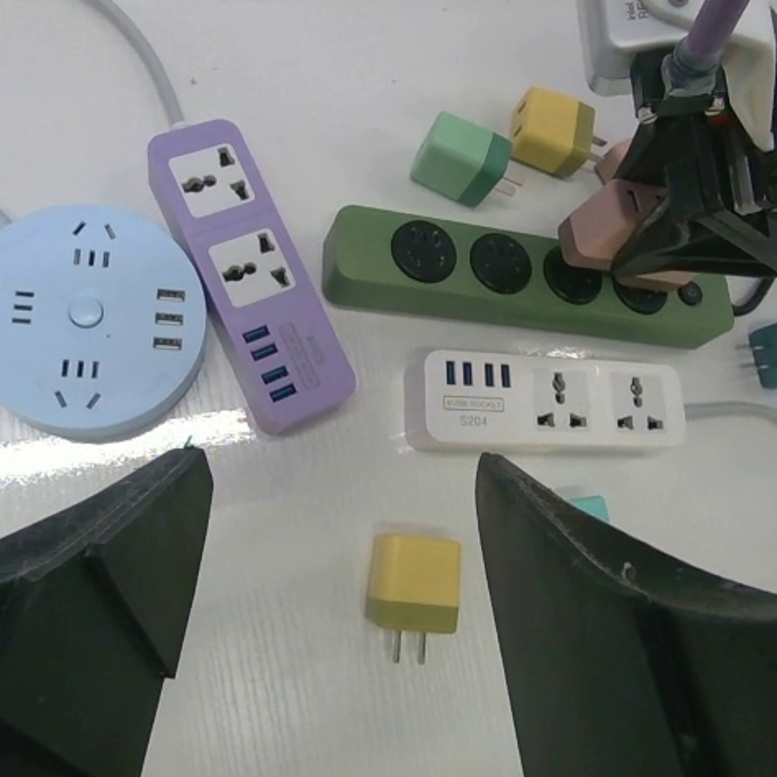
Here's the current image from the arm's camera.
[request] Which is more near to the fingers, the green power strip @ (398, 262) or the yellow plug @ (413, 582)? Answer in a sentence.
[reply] The closer one is the yellow plug.
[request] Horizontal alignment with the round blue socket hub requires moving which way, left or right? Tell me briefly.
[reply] Left!
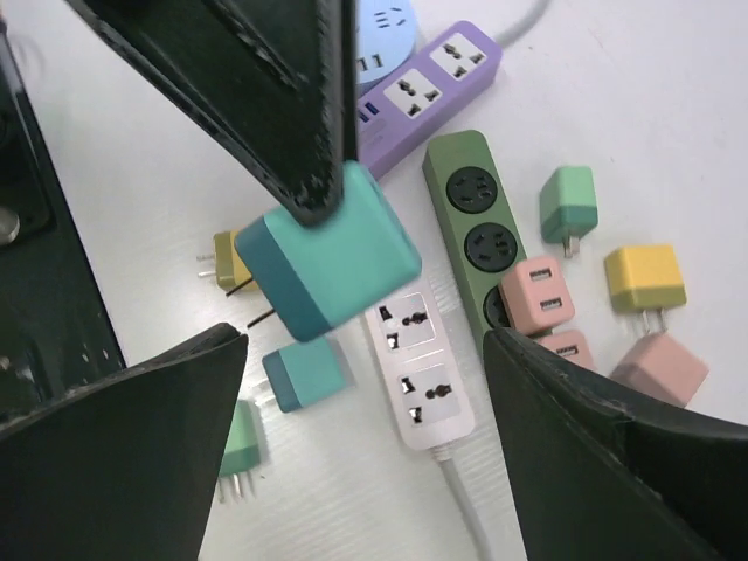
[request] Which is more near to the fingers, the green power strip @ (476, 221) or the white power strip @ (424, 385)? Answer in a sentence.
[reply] The closer one is the white power strip.
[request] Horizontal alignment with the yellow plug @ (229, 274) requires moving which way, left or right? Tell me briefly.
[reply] Left!
